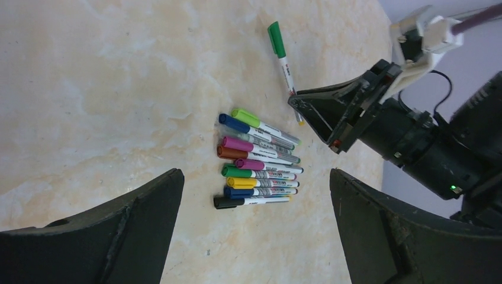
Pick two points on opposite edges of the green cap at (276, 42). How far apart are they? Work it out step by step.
Real size ≈ 4.3 cm
Edge pixels: (272, 24), (280, 57)
Size in pixels = sqrt((280 - 272)^2 + (57 - 24)^2) = 34 px
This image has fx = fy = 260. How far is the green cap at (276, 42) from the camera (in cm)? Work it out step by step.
Distance from the camera = focal length * real size / size in pixels = 260 * 4.3 / 34 = 32.9 cm
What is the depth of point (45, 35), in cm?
17.4
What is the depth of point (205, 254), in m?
0.281
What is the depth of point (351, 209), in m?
0.114
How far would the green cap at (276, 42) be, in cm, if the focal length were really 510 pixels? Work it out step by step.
Distance from the camera = focal length * real size / size in pixels = 510 * 4.3 / 34 = 64.5 cm
